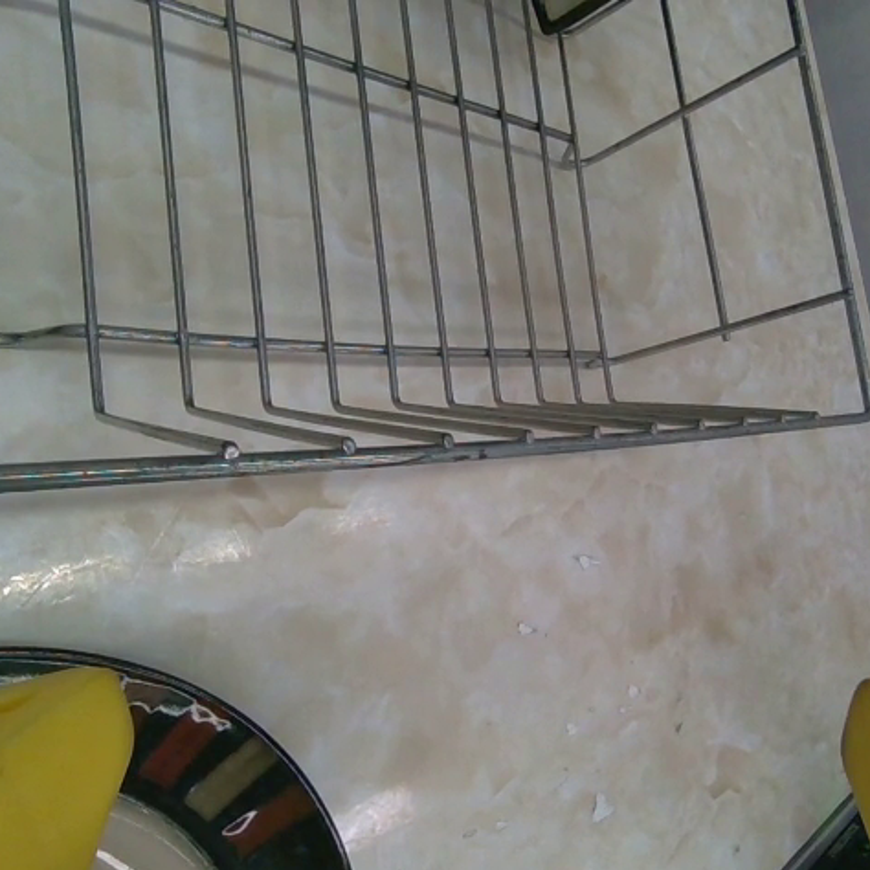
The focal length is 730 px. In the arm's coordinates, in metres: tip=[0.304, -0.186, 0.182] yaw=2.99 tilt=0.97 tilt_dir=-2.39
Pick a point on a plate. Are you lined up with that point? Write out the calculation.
Plate: at (213, 803)
Going straight down, the gripper lands at: (137, 662)
Gap right in the picture ≈ 0.028 m
Gap up in the picture ≈ -0.041 m
Picture right, in the arm's axes = (cos(yaw), sin(yaw)) = (cos(2.99), sin(2.99)) = (-0.989, 0.151)
Picture up, in the arm's axes = (-sin(yaw), cos(yaw)) = (-0.151, -0.989)
Move = gap right × picture right + gap up × picture up = 0.028 × (-0.989, 0.151) + (-0.041) × (-0.151, -0.989) = (-0.022, 0.045) m
Target = tip + move = (0.304, -0.186) + (-0.022, 0.045) = (0.282, -0.141) m
Distance to move = √((-0.022)² + 0.045²) = 0.050 m
Lined up (within 0.02 m)? 0.050 ≥ 0.02, so no
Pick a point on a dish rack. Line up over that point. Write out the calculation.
Dish rack: at (487, 423)
Going straight down, the gripper lands at: (137, 662)
Gap right in the picture ≈ 0.138 m
Gap up in the picture ≈ 0.097 m
Picture right, in the arm's axes = (cos(yaw), sin(yaw)) = (cos(2.99), sin(2.99)) = (-0.989, 0.151)
Picture up, in the arm's axes = (-sin(yaw), cos(yaw)) = (-0.151, -0.989)
Move = gap right × picture right + gap up × picture up = 0.138 × (-0.989, 0.151) + 0.097 × (-0.151, -0.989) = (-0.151, -0.075) m
Target = tip + move = (0.304, -0.186) + (-0.151, -0.075) = (0.153, -0.261) m
Distance to move = √((-0.151)² + (-0.075)²) = 0.169 m
Lined up before the move (within 0.02 m)? 0.169 ≥ 0.02, so no
